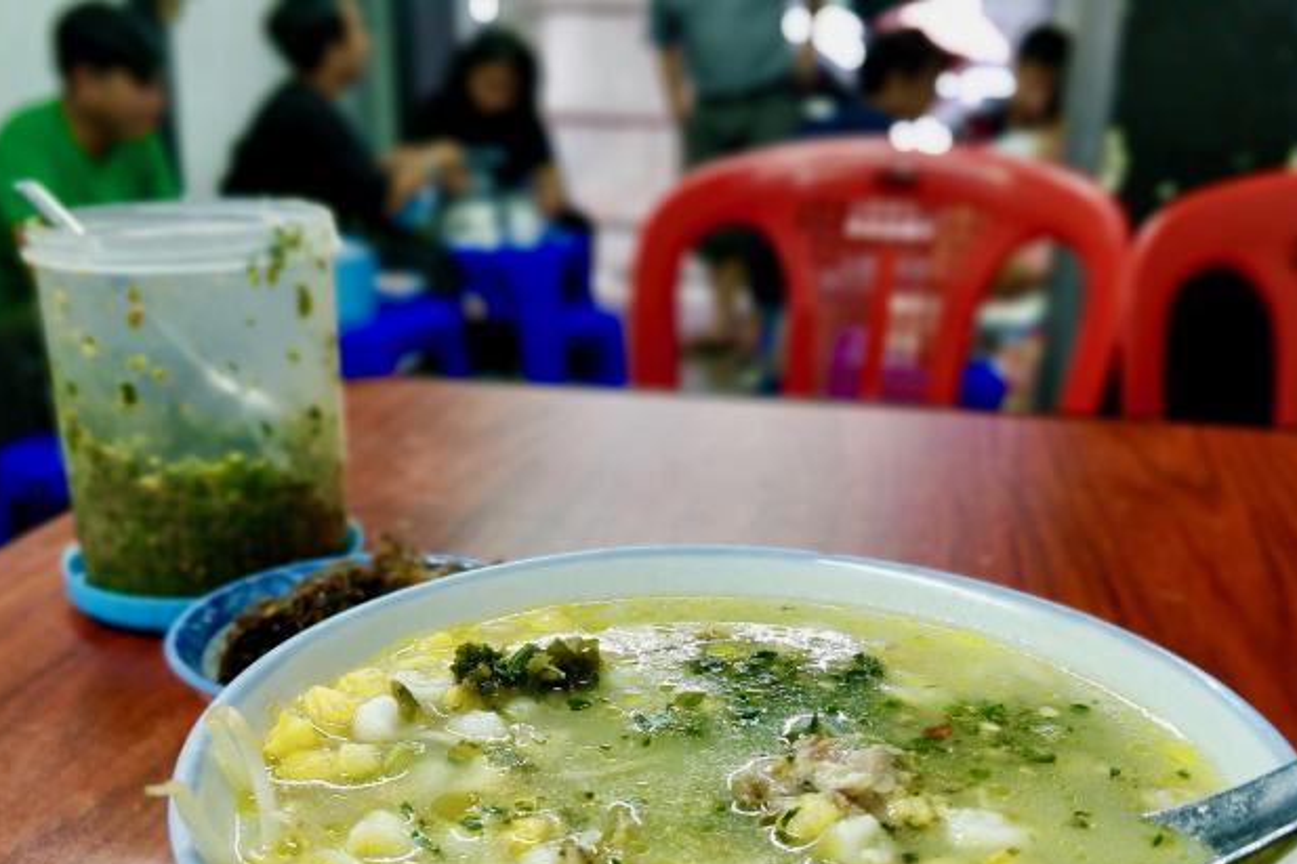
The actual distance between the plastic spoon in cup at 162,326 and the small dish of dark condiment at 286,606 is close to 0.105 meters.
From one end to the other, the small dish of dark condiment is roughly 0.081 meters.
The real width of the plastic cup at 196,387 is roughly 0.106 meters.
